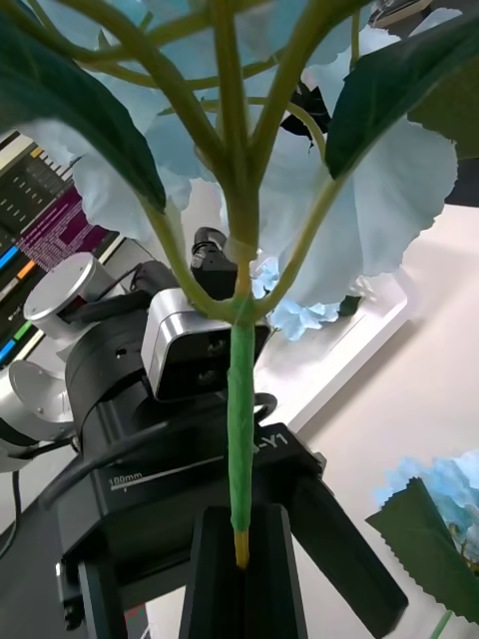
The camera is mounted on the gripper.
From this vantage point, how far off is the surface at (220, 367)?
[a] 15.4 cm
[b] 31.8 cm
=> a
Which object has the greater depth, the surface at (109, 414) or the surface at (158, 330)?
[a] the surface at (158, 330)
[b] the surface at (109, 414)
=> b
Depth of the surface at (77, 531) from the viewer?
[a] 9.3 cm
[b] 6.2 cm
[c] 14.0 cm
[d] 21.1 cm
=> c
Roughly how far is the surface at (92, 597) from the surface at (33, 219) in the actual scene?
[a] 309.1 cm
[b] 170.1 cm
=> b
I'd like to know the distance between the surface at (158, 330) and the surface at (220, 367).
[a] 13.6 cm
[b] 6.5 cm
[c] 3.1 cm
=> c
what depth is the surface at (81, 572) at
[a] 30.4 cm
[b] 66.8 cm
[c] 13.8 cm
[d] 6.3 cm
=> c
